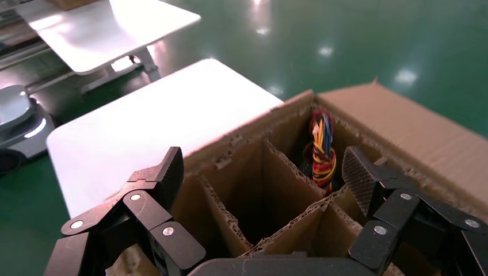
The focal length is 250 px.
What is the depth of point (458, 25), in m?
2.180
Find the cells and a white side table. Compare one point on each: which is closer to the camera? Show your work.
Cells: pixel (264, 173), depth ≈ 31.6 cm
White side table: pixel (144, 127), depth ≈ 71.5 cm
Comparison: 31.6 < 71.5
Closer to the camera: cells
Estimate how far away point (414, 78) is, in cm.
172.6
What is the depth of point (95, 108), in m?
1.837
